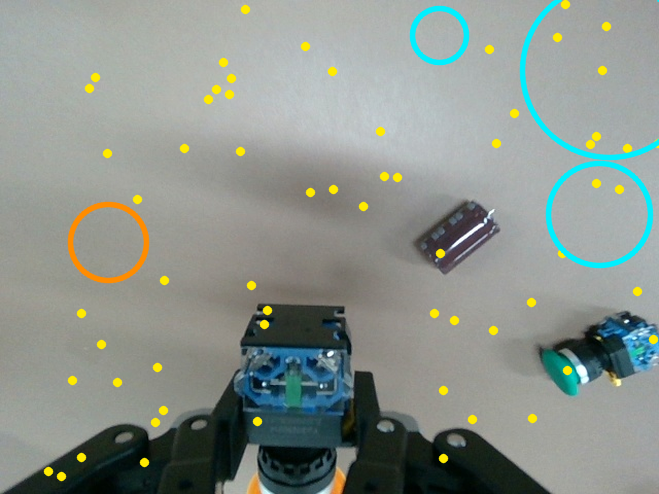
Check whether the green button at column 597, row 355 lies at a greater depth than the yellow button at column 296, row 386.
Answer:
Yes.
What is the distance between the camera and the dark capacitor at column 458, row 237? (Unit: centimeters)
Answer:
Roughly 28.1 centimeters.
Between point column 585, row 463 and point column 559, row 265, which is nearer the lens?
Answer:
Point column 559, row 265.
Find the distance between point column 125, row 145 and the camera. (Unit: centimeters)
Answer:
It's roughly 29.1 centimeters from the lens.
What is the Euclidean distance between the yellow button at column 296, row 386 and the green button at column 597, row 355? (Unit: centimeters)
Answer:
Around 28.0 centimeters, point to point.
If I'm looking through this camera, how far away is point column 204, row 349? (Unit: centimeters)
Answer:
About 33.4 centimeters from the camera.
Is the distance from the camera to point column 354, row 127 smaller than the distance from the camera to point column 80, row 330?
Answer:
Yes.
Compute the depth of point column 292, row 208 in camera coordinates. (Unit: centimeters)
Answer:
Depth: 30.1 centimeters.
